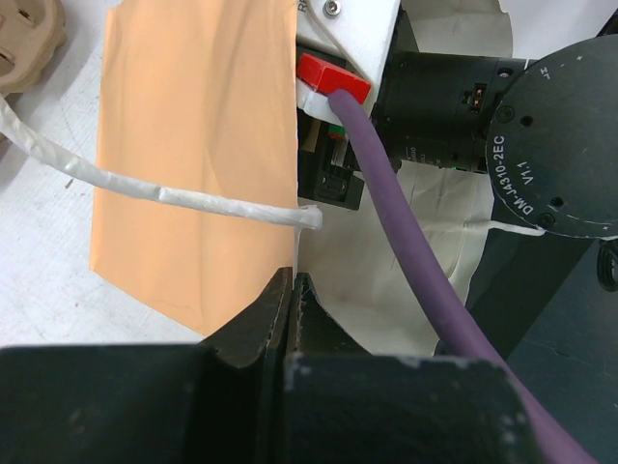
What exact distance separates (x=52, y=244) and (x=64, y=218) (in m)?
0.028

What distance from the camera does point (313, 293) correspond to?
4.60 inches

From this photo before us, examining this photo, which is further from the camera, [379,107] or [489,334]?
[489,334]

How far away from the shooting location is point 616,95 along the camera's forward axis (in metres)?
0.100

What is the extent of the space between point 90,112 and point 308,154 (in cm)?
30.4

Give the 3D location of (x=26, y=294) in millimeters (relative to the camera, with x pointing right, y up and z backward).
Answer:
(-286, -59, -383)

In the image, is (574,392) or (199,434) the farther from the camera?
(574,392)

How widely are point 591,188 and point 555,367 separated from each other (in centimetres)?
42.1

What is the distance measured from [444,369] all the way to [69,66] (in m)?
0.457

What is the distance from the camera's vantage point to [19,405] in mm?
30

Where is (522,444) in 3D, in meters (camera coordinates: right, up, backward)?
(0.017, -0.016, -0.029)

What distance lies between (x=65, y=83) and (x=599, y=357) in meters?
0.651

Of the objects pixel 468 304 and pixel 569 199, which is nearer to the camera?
pixel 569 199

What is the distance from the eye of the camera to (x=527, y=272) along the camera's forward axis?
418 mm

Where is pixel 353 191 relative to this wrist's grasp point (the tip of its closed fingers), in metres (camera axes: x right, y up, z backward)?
(0.031, 0.042, -0.066)

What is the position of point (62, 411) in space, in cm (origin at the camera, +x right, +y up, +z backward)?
(-2.0, -1.4, -3.0)

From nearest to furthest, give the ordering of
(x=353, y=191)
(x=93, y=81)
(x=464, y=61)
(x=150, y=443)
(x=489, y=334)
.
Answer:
(x=150, y=443) < (x=464, y=61) < (x=353, y=191) < (x=93, y=81) < (x=489, y=334)

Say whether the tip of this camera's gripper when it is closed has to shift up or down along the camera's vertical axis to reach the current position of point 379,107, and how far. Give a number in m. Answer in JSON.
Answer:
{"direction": "up", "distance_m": 0.080}

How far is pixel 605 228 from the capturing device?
0.355ft

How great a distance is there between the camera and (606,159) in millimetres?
103

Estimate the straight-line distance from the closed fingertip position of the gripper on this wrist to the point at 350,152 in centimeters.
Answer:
7.7

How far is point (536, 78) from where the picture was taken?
111 mm

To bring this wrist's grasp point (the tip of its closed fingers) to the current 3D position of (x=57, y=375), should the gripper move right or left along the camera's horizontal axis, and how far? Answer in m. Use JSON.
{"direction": "left", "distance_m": 0.016}

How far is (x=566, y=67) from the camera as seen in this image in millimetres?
106

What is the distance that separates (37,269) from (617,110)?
0.460 meters

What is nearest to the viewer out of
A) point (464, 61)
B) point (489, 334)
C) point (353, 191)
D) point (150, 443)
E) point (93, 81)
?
point (150, 443)

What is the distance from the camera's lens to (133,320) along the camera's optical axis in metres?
0.392
